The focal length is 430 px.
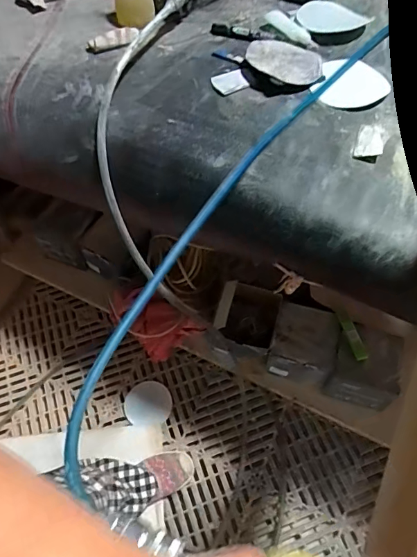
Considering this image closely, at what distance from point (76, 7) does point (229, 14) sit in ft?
0.896

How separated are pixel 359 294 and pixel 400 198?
12.5 centimetres

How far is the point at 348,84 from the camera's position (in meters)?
0.615

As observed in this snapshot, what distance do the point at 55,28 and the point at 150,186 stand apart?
0.382m

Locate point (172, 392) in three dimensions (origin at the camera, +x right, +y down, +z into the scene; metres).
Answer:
(-0.091, 0.291, 1.102)

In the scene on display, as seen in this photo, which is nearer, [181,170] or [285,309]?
[181,170]

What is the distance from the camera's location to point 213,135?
58.5 centimetres

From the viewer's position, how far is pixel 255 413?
106.5 centimetres

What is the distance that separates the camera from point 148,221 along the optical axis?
62.2cm

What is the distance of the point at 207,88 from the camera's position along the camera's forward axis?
636 mm

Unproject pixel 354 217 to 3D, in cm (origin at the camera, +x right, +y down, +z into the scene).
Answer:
(17.2, -7.2, 51.0)

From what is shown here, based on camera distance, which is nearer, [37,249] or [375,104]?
[375,104]

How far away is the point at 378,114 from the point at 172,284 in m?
0.588

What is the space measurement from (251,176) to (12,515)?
17.70 inches

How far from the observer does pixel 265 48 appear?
2.145 ft

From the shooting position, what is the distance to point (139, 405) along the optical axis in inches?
42.81

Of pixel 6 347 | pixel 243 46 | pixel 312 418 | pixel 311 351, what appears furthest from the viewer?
pixel 6 347

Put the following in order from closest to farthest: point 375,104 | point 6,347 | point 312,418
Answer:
1. point 375,104
2. point 312,418
3. point 6,347

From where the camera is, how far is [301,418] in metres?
1.065

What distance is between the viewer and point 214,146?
57.6 centimetres

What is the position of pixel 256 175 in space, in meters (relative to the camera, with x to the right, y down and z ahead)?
(0.061, -0.130, 0.548)

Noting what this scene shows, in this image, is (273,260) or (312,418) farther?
(312,418)

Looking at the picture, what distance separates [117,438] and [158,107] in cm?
77.2
